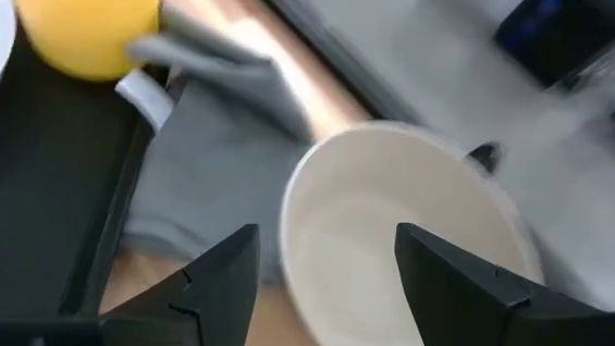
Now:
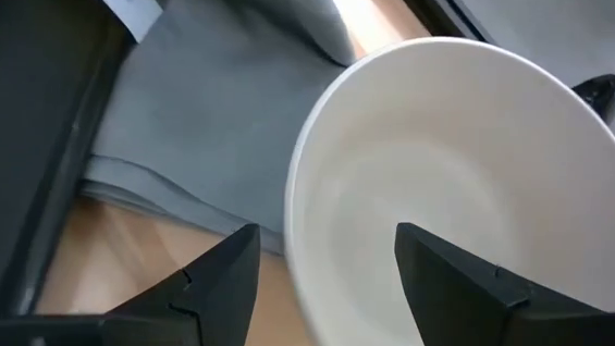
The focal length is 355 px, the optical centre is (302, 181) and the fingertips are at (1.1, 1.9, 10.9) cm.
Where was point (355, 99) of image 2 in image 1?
[318, 167]
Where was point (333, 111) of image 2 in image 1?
[306, 175]
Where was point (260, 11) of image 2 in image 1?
[245, 106]
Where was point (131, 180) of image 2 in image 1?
[158, 229]
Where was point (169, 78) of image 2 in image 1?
[181, 157]
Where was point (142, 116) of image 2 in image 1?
[164, 185]
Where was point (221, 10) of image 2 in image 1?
[215, 105]
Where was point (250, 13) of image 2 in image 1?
[237, 108]
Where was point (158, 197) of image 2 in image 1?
[179, 241]
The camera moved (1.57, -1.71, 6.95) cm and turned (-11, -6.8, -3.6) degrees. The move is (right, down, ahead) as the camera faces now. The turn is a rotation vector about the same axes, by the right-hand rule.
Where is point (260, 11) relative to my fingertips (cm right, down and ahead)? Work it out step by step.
Same point in image 1: (245, 106)
Lens distortion: small
With the camera's turn undone = (245, 106) rotated by (11, 6.8, 3.6) degrees = (293, 30)
Disparity in x = 293 - 260 = 33 px
Pixels from centre = 293 - 302 = -9 px
Depth = (focal length · move right - pixels from centre · move ahead) / disparity = (355 · 1.57 - (-9) · 6.95) / 33 = (557.35 - (-62.55)) / 33 = 619.9 / 33 = 18.8 cm
Right of the camera = (x - centre x) · depth / focal length = (260 - 302) · 18.8 / 355 = -2.2 cm
Down from the camera = (y - centre y) · depth / focal length = (11 - 181) · 18.8 / 355 = -9.0 cm
From the fingertips = (right, down, depth) - fingertips = (-2.2, -9.0, 18.8) - (1.1, 1.9, 10.9) = (-3.3, -10.9, 7.9) cm
Would the fingertips close on that exact spot? no
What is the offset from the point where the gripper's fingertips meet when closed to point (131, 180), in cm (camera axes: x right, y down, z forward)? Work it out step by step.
Same point in image 1: (158, 229)
Lens distortion: small
With the camera's turn undone = (158, 229) rotated by (11, 6.8, 3.6) degrees = (205, 153)
Disparity in x = 205 - 131 = 74 px
Pixels from centre = 205 - 302 = -97 px
Depth = (focal length · move right - pixels from centre · move ahead) / disparity = (355 · 1.57 - (-97) · 6.95) / 74 = (557.35 - (-674.15)) / 74 = 1231.5 / 74 = 16.6 cm
Right of the camera = (x - centre x) · depth / focal length = (131 - 302) · 16.6 / 355 = -8.0 cm
Down from the camera = (y - centre y) · depth / focal length = (180 - 181) · 16.6 / 355 = 0.0 cm
From the fingertips = (right, down, depth) - fingertips = (-8.0, 0.0, 16.6) - (1.1, 1.9, 10.9) = (-9.1, -1.9, 5.7) cm
Would the fingertips close on that exact spot? no
